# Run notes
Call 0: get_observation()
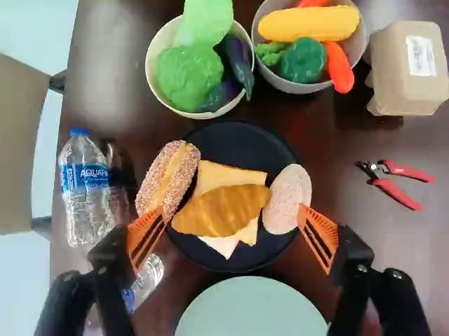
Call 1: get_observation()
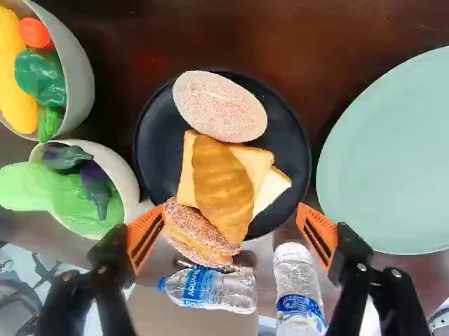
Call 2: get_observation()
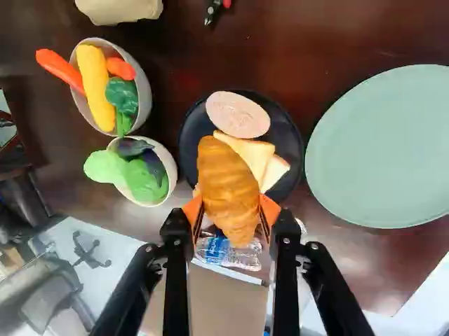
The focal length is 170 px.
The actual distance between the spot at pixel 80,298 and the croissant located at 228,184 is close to 483cm.
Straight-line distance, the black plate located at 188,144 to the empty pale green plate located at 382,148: 34cm.
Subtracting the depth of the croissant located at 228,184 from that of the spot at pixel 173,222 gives -3cm.
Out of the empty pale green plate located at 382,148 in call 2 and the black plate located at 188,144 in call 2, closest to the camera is the empty pale green plate.
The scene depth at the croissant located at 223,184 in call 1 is 17cm.
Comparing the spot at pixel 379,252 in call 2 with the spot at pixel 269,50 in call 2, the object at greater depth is the spot at pixel 379,252 in call 2.
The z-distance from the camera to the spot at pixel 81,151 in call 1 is 19cm.
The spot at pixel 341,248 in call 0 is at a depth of 11cm.
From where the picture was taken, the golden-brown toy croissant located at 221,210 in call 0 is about 21cm away.
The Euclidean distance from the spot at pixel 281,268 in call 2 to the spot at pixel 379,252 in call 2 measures 37cm.
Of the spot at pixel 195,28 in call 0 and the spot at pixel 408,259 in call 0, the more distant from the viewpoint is the spot at pixel 408,259 in call 0.
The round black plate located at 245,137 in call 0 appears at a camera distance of 29cm.
